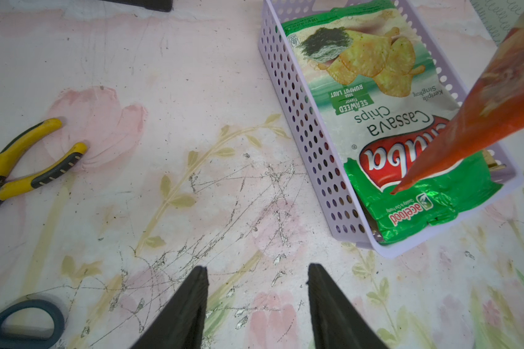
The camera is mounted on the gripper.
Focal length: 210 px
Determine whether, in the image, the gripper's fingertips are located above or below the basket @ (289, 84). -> below
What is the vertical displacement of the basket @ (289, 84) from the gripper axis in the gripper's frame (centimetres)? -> up 5 cm
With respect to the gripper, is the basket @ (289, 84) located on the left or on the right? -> right
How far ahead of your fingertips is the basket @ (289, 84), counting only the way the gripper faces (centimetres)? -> 23 cm
